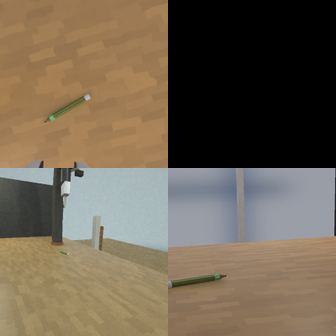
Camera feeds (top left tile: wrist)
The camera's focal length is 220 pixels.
Operator: How much distance lies between the pencil at (68, 108) and the spot at (8, 71), point to point? In inches, please.
Robot: 5.2
Operator: Estimate the distance between the camera and the pencil at (68, 108). In inches, please.
Robot: 16.1
Operator: depth from camera for the spot at (100, 88)
In inches, please.
Robot: 16.4
Operator: camera to the spot at (46, 124) distance pls
In inches, please.
Robot: 16.5
Operator: I need the actual distance from the spot at (100, 88) to the spot at (4, 56), not the on-screen one. In inches, please.
Robot: 7.6
